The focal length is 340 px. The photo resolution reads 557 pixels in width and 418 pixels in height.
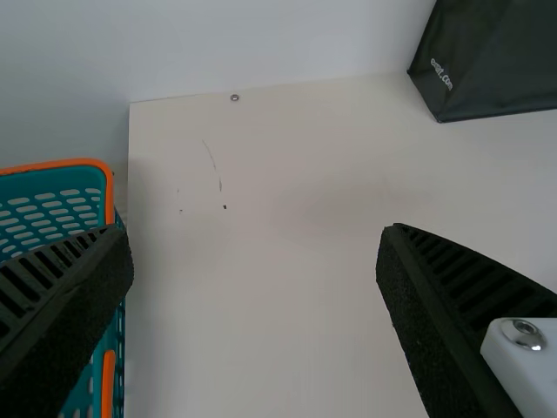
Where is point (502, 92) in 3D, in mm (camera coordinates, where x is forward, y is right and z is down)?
(517, 345, -171)

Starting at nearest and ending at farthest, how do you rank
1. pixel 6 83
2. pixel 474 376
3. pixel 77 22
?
pixel 474 376 < pixel 77 22 < pixel 6 83

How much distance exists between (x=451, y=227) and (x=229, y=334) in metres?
0.313

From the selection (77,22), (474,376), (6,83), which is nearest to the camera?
(474,376)

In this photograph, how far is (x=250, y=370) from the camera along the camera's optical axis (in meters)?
0.353

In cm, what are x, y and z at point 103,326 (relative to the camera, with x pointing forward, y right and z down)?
(9.6, -5.0, 3.5)

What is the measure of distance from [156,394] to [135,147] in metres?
0.329

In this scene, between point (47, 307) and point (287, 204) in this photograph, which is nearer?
point (47, 307)

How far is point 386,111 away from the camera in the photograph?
1.812 ft

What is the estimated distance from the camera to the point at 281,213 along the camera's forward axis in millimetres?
449

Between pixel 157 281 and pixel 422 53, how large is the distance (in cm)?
53.7

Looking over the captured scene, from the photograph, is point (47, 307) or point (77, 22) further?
point (77, 22)

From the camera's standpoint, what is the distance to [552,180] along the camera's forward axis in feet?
1.613

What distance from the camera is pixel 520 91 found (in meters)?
0.522

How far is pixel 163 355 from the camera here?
1.175 feet

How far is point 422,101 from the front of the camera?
1.860 feet

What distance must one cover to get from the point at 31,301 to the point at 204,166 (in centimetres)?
41.5

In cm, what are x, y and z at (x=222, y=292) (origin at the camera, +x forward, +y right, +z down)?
(39.4, -6.5, 10.3)

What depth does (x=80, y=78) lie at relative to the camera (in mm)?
492

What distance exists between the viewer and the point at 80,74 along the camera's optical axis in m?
0.487

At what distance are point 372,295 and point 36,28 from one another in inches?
20.93

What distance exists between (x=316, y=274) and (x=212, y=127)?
27.5 centimetres

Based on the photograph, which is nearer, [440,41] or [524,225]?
[524,225]
